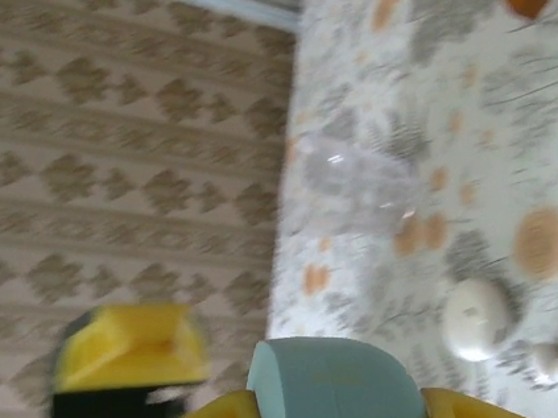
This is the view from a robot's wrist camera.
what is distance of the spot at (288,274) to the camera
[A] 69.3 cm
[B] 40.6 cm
A
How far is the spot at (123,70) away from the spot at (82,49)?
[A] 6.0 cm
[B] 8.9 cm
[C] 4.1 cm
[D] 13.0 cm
A
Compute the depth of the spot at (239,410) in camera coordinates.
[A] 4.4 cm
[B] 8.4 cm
B
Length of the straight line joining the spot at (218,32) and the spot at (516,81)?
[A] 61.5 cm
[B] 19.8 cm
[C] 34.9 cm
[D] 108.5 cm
A
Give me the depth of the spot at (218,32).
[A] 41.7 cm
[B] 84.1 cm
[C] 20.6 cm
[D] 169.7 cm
B
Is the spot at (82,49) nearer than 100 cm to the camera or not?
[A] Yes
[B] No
A
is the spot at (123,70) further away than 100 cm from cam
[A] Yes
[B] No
B
